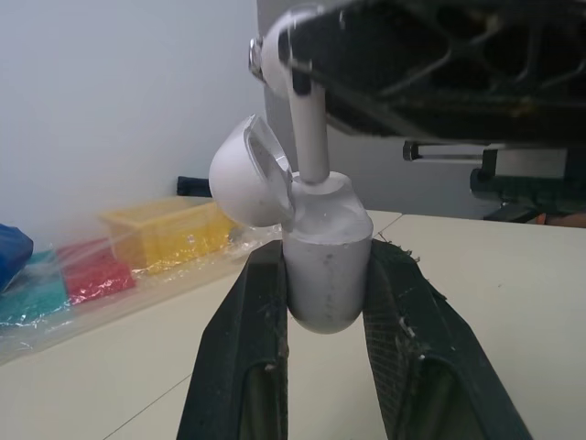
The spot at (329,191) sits 2.9 inches from the camera.
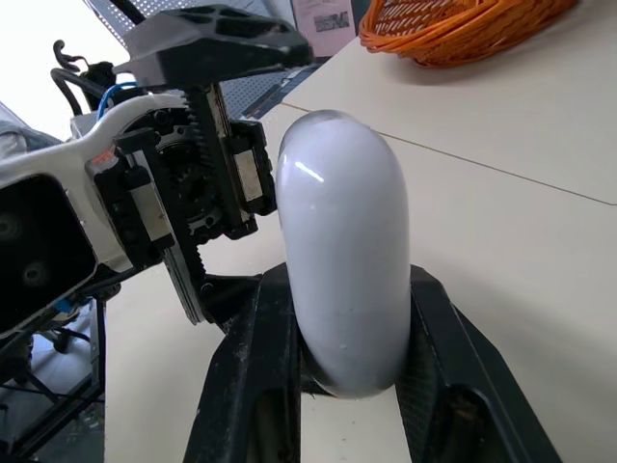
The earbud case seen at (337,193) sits 2.4 inches from the camera.
